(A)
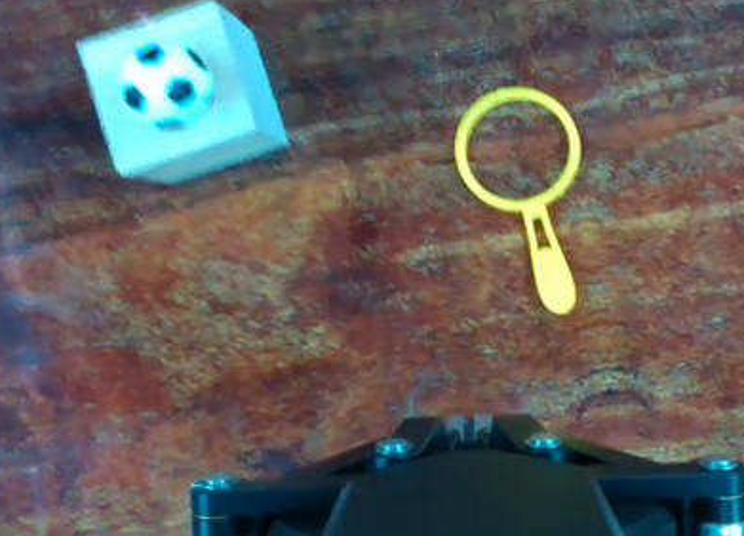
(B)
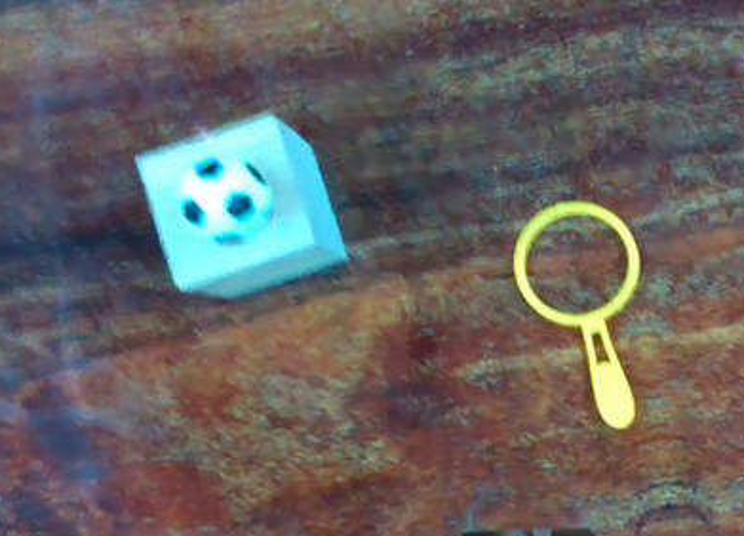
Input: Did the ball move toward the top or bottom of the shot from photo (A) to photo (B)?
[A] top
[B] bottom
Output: B
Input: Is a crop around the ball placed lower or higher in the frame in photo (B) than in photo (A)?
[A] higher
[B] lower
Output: B
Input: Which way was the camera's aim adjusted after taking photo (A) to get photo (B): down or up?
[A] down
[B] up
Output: B
